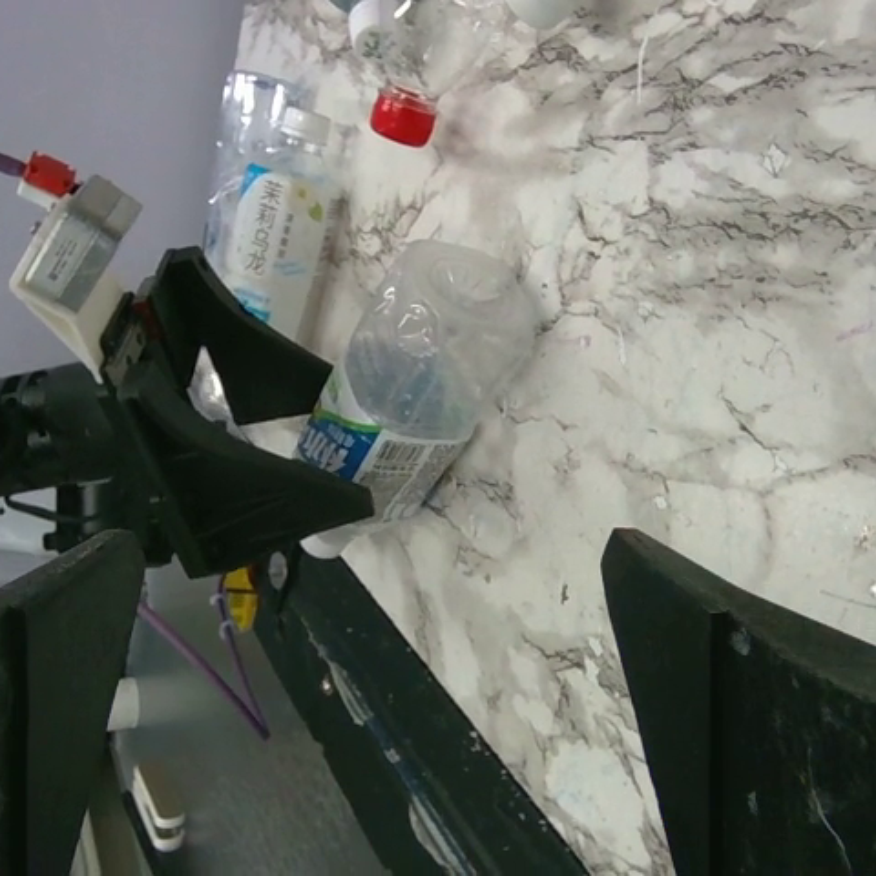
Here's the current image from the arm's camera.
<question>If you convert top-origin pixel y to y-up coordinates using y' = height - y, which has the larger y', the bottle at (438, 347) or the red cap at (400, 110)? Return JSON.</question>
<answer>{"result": "the red cap"}</answer>
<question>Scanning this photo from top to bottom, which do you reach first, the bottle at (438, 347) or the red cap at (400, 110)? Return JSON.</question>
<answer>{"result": "the red cap"}</answer>
